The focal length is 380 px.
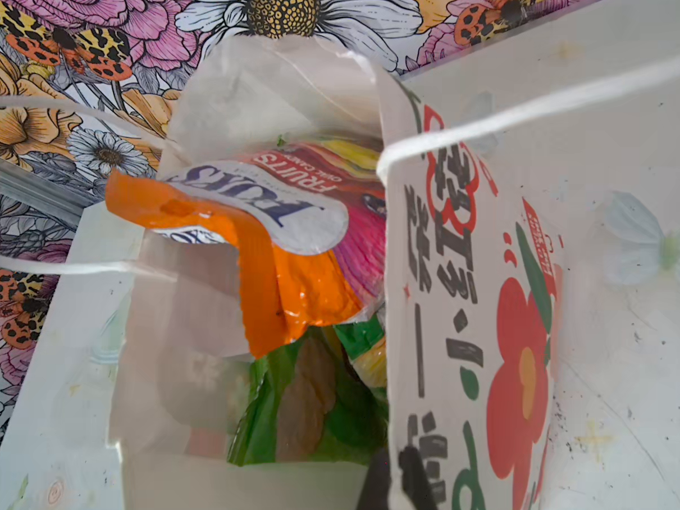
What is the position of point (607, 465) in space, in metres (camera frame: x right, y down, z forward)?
(0.196, 0.144, 0.250)

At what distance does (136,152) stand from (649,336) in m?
0.793

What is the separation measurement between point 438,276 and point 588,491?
0.258 meters

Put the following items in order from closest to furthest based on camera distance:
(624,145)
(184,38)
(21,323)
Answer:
(624,145) → (184,38) → (21,323)

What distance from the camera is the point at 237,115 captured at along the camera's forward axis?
223 millimetres

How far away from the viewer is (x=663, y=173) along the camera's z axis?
0.293 metres

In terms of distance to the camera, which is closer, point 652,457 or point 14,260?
point 652,457

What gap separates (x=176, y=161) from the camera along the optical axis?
22.0 centimetres

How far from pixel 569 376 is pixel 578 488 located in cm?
7.5

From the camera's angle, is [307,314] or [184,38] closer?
[307,314]

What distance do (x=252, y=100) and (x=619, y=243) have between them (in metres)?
0.306

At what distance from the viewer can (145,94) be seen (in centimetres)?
61.1

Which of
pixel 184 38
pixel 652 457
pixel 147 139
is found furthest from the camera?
pixel 147 139

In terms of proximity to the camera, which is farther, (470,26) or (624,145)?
(470,26)

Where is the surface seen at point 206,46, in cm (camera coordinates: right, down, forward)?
(-16.9, -25.6, 52.8)

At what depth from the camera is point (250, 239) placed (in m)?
0.132

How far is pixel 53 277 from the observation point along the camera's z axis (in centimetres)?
83.4

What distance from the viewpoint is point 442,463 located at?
0.096 meters

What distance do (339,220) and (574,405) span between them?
261mm

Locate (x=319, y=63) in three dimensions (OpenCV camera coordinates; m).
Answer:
(-0.008, -0.081, 0.174)

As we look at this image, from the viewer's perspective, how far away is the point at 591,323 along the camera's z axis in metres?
0.286

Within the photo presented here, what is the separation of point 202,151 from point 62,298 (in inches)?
27.13

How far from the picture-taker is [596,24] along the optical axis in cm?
37.8
